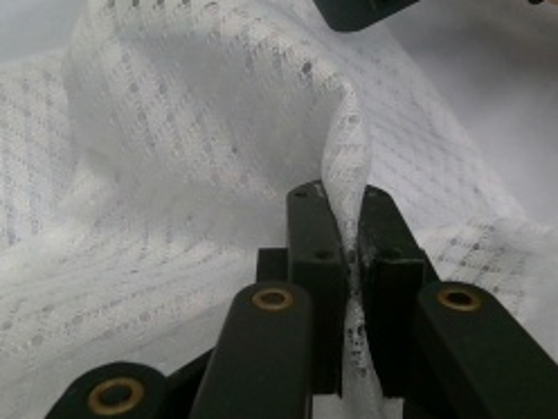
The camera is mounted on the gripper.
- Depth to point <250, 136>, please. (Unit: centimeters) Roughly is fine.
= 12
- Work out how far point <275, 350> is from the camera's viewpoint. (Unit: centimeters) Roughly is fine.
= 6
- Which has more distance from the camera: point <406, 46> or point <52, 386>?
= point <406, 46>
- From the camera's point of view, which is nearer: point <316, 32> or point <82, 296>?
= point <82, 296>
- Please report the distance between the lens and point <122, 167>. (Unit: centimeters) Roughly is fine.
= 13
